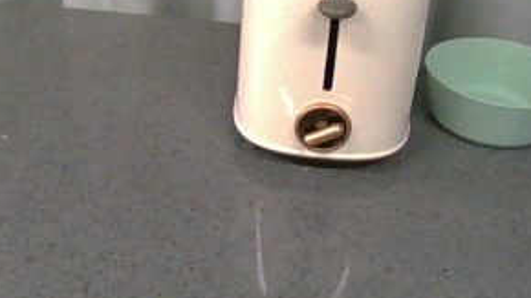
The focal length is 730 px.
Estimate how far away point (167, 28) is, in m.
0.77
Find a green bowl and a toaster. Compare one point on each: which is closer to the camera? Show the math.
Green bowl: pixel (495, 83), depth ~ 65.1 cm
Toaster: pixel (337, 0), depth ~ 45.5 cm
Depths: 45.5 < 65.1
Closer: toaster
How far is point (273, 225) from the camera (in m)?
0.49
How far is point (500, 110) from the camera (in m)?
0.55
